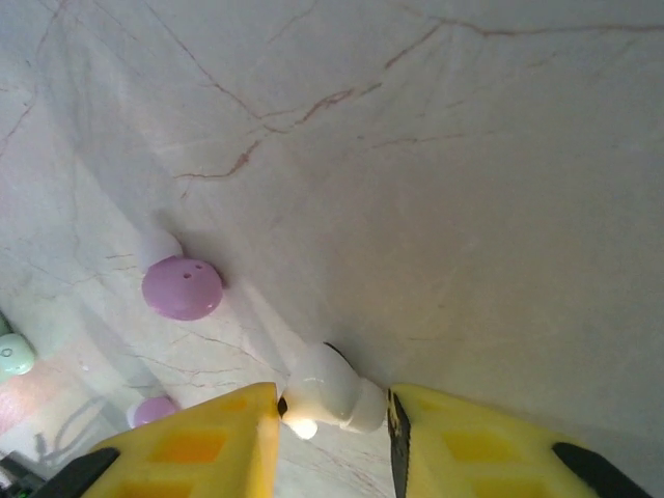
### From the fingertips, how far forward (along the gripper axis) is the lilac earbud seen at (182, 287)? Answer in centimeters.
1.4

### I need to point straight at the lilac earbud seen at (182, 287). How much left/right, how much up/down? Answer in centimeters.
left: 3.6; up: 2.2

